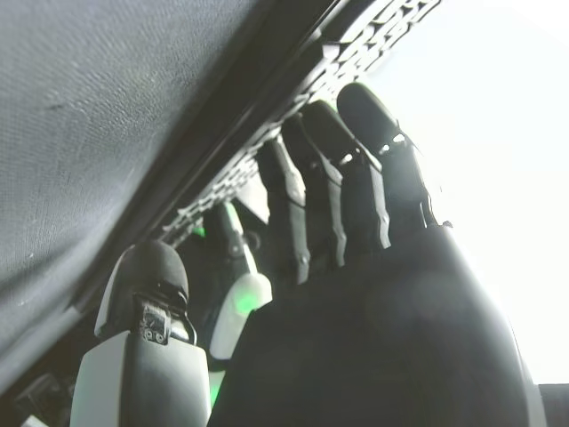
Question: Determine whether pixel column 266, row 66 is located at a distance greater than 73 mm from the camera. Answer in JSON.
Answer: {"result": true}

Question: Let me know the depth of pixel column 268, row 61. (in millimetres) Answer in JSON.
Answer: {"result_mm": 101}

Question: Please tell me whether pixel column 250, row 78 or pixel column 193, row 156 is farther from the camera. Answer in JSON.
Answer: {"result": "pixel column 193, row 156"}

